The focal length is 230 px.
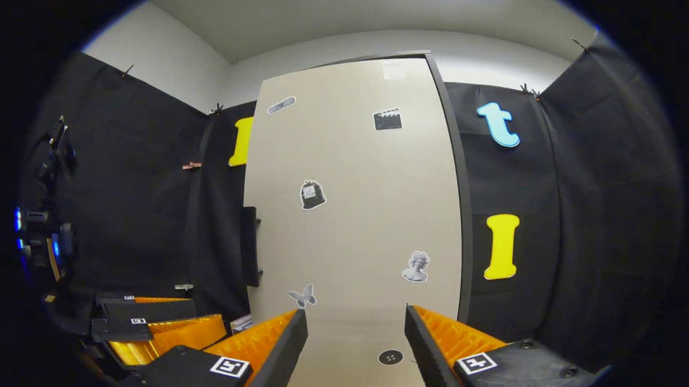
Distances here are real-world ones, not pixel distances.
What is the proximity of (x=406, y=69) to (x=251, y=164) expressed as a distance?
38.1 centimetres

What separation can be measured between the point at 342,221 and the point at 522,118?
1101 mm

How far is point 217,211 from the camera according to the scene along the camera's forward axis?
0.96 metres

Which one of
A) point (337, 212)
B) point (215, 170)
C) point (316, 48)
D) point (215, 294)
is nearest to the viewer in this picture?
point (337, 212)

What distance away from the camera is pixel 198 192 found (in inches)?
38.99

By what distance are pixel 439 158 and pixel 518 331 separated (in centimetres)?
103.3

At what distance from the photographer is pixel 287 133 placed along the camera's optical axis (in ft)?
1.40

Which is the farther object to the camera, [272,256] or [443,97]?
[272,256]

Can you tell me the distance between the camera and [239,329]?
18.13 inches

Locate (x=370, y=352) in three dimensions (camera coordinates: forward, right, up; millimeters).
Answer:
(289, 41, -305)

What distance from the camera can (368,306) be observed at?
1.009ft

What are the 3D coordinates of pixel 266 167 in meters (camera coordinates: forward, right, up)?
(0.425, -0.153, 0.059)

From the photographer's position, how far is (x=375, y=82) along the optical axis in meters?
0.38

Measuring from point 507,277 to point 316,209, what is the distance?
85.2 centimetres

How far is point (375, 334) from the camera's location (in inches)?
11.57

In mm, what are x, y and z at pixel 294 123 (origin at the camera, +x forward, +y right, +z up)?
(425, -101, 162)

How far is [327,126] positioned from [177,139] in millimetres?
1041

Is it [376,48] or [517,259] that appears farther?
[376,48]

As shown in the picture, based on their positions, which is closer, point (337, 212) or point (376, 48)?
point (337, 212)

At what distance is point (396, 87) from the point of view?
1.186ft

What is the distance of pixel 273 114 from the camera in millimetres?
452

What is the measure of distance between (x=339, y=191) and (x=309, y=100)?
0.23m

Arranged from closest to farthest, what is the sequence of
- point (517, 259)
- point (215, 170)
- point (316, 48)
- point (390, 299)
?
point (390, 299) → point (517, 259) → point (215, 170) → point (316, 48)
